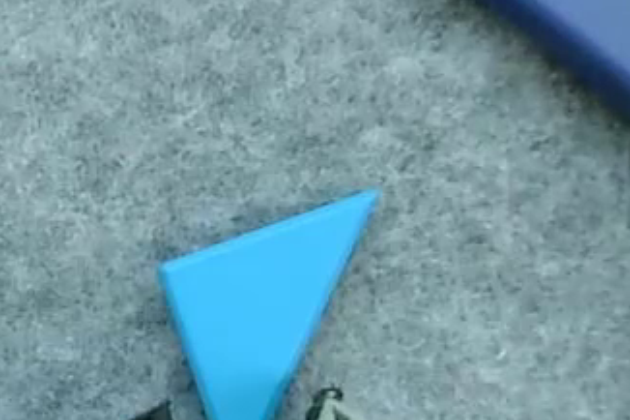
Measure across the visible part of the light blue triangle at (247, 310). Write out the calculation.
True size ~ 2.4 cm
Endpoints: (161, 269), (309, 339)
Size in the image = sqrt((309 - 161)**2 + (339 - 269)**2) = 164 px
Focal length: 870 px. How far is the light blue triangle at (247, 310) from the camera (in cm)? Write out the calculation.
Depth = focal length * true size / size in the image = 870 * 2.4 / 164 = 12.7 cm
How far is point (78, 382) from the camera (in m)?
0.14
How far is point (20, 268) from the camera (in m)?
0.14
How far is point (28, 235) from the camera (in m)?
0.14
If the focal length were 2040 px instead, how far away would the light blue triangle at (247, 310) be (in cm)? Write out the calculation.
Depth = focal length * true size / size in the image = 2040 * 2.4 / 164 = 29.9 cm
